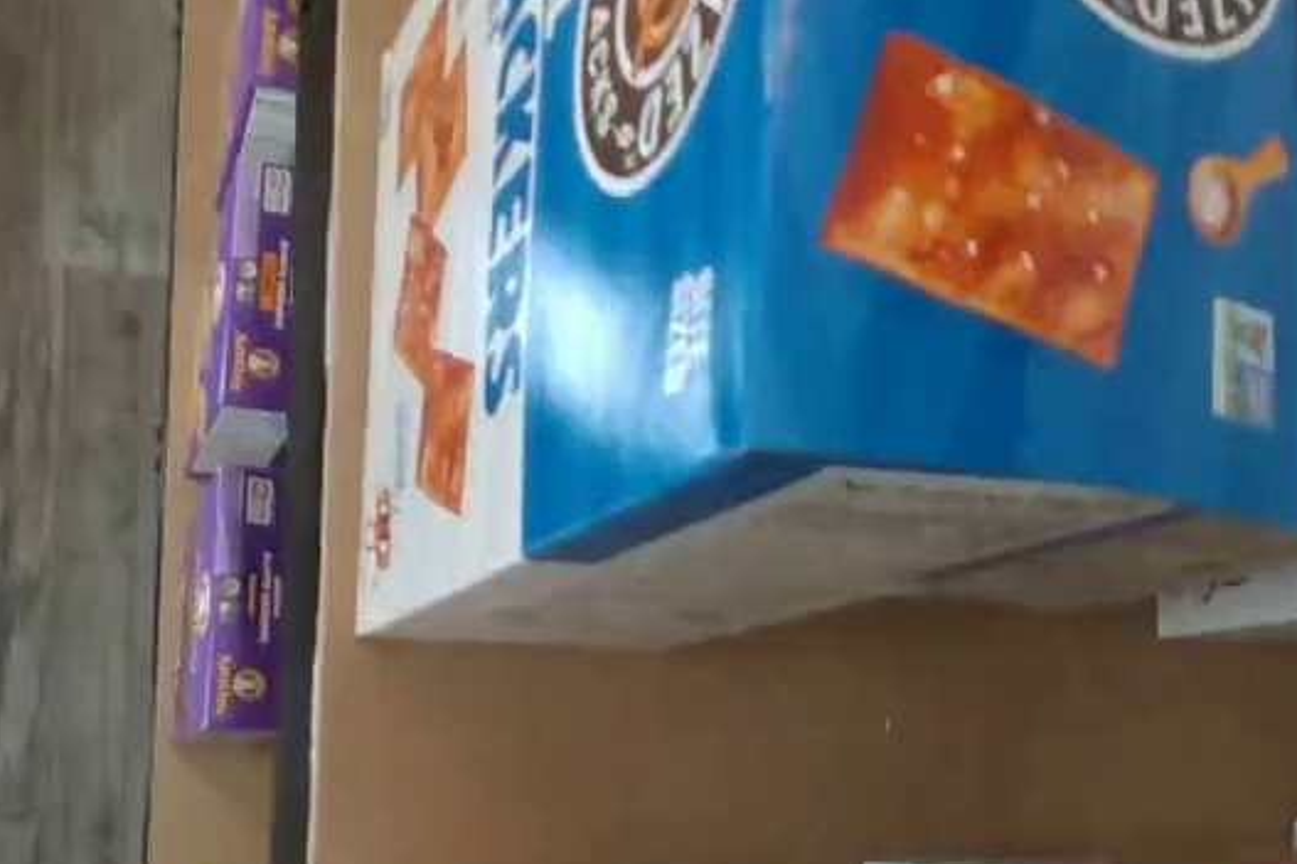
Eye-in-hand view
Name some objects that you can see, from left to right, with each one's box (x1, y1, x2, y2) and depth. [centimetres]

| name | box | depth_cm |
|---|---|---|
| purple snack box | [177, 470, 283, 743] | 76.4 |
| purple snack box | [187, 140, 295, 478] | 78.9 |

